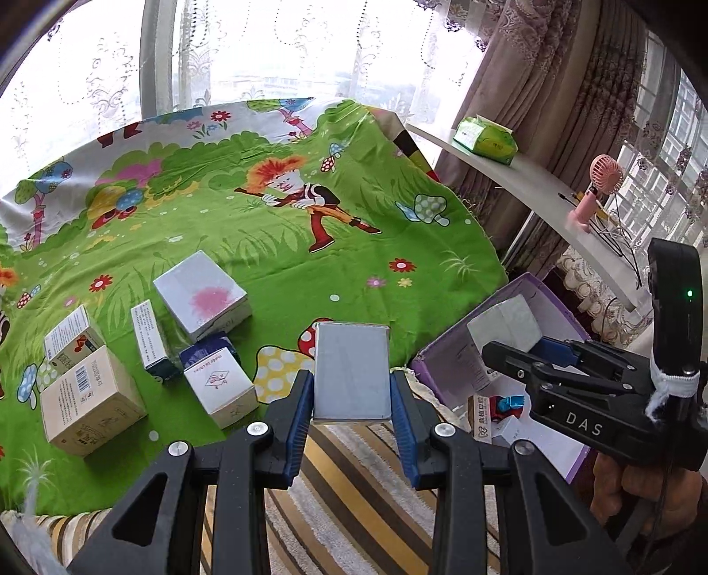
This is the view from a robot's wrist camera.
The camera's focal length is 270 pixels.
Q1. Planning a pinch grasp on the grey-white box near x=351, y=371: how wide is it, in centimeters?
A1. Approximately 3.1 cm.

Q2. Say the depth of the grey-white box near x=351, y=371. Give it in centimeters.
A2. Approximately 10.9 cm.

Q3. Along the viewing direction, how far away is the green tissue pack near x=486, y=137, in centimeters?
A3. Approximately 47.2 cm.

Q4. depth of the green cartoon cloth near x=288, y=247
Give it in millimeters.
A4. Approximately 333 mm.

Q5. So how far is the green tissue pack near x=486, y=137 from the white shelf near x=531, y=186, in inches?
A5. Approximately 5.9 in.

